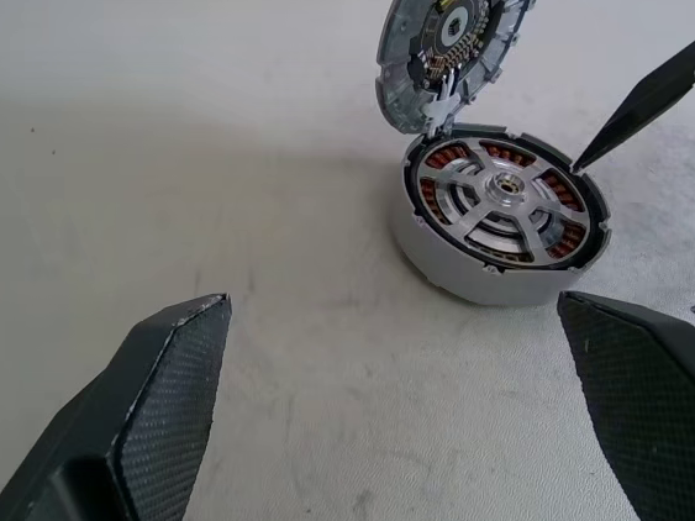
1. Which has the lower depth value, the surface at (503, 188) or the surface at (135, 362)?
the surface at (135, 362)
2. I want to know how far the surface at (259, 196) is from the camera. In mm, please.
226 millimetres
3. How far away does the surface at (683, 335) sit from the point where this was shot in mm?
74 millimetres
